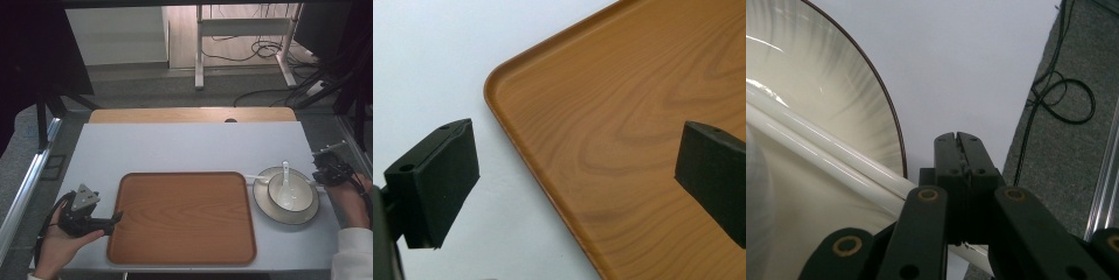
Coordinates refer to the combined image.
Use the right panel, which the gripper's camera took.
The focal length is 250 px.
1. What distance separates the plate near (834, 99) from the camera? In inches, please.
roughly 5 in
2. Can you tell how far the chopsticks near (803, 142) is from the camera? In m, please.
roughly 0.11 m
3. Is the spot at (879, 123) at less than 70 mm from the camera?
no
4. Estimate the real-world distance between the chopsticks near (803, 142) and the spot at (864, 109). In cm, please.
roughly 3 cm
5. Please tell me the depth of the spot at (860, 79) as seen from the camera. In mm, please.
roughly 115 mm
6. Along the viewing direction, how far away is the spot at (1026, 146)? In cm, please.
roughly 89 cm
